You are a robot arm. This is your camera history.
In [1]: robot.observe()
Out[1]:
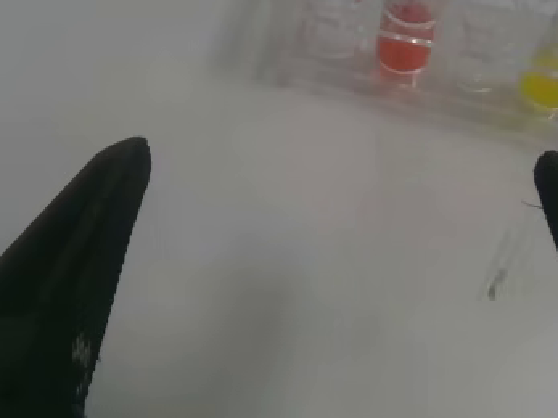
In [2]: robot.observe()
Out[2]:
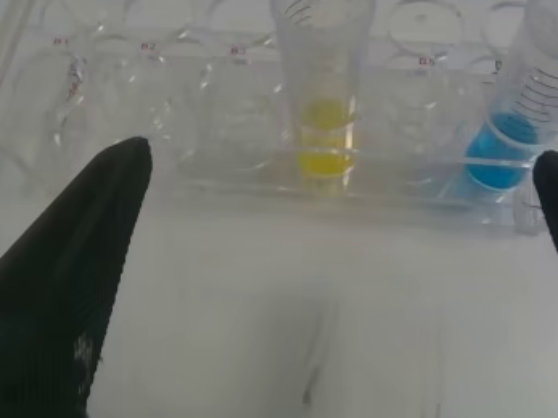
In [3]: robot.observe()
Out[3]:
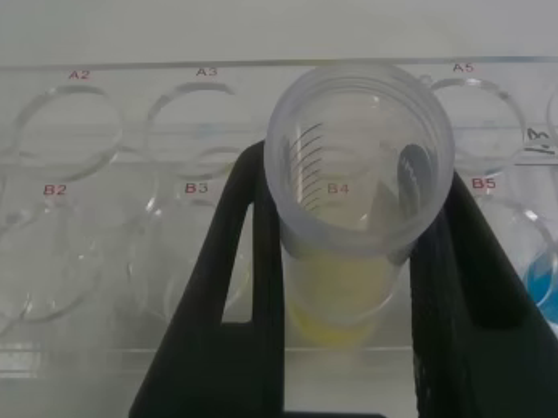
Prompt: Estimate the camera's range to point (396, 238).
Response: 9.5cm

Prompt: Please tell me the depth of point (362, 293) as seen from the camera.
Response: 11.5cm

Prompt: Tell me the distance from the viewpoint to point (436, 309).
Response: 8.8cm

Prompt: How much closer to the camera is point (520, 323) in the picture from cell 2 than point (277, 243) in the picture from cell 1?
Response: 4.6cm

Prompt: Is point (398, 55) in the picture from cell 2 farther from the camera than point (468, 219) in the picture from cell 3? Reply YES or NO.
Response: YES

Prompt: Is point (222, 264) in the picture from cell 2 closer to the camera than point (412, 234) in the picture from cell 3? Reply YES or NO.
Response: NO

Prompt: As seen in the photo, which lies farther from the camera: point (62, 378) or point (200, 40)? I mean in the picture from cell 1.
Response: Point (200, 40)

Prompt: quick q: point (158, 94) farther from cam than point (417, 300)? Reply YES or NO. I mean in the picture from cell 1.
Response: YES

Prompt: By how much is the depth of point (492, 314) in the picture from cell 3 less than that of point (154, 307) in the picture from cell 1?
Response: 18.5cm

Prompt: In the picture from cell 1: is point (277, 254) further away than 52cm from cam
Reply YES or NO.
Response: NO

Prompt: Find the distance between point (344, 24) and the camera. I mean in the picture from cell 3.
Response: 24.7cm

